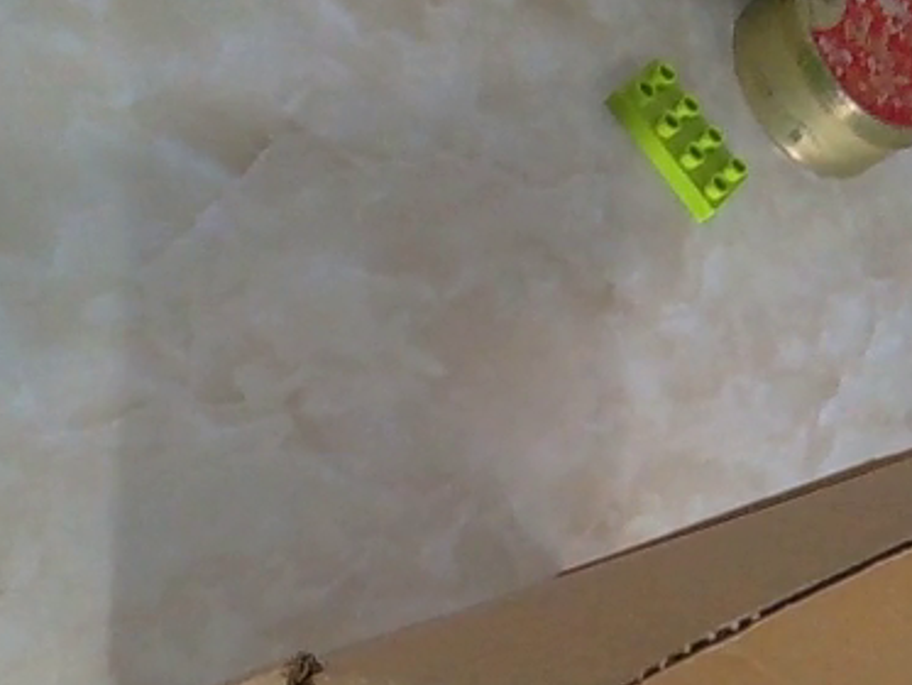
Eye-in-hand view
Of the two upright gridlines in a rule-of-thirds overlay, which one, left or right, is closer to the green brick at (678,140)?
right
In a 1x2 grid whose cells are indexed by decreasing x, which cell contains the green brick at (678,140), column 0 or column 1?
column 0
